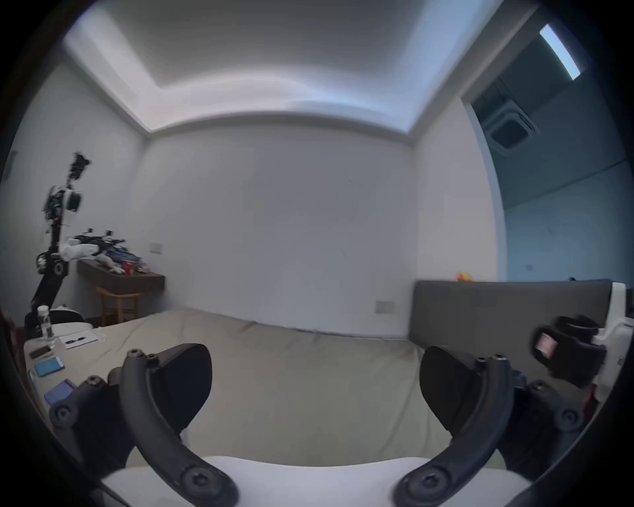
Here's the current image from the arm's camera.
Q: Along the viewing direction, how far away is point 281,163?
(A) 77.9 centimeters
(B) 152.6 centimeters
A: B
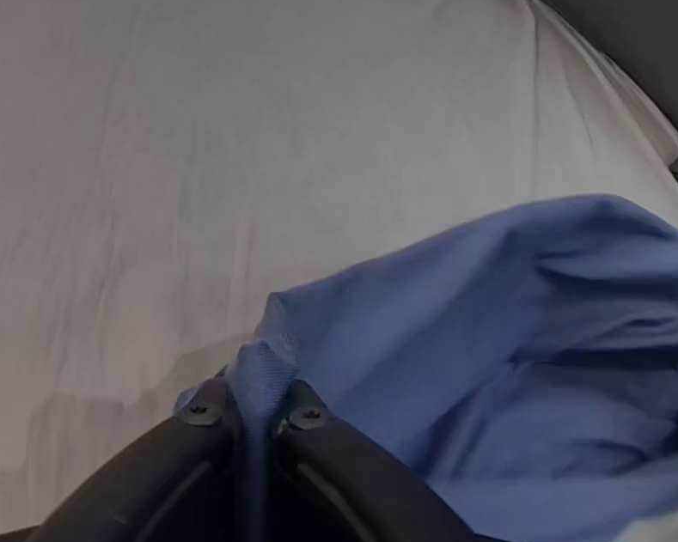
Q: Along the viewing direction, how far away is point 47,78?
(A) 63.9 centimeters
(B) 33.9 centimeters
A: B
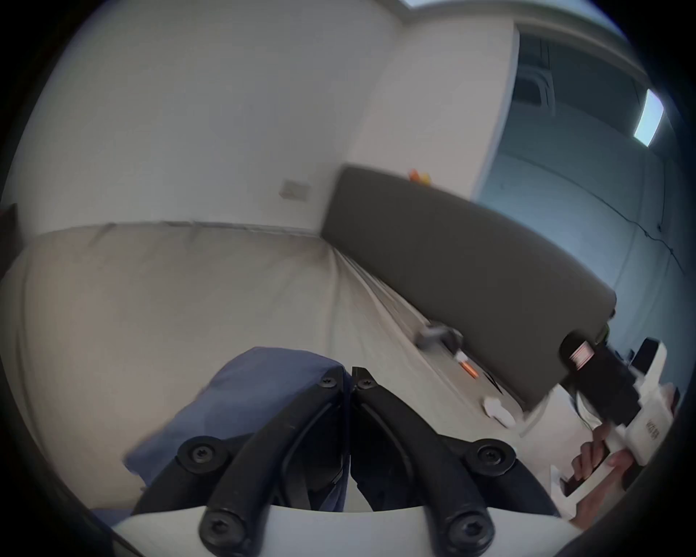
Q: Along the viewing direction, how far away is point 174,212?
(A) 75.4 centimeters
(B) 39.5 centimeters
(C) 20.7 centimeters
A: A
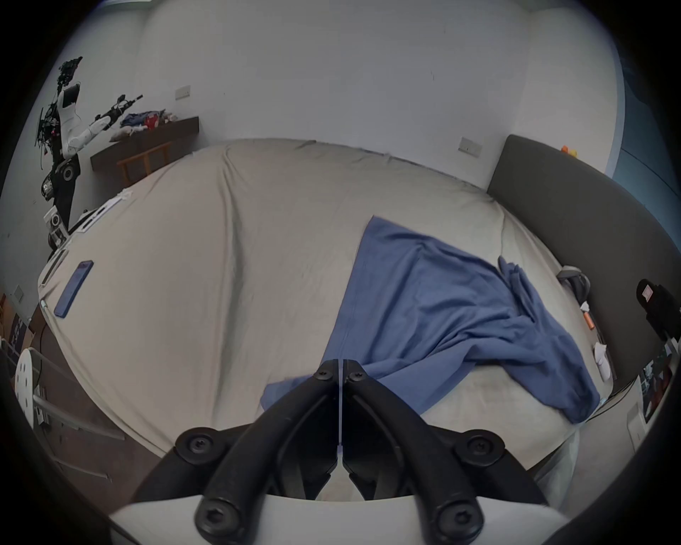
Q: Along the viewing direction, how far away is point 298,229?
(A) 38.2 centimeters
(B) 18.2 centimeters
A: A
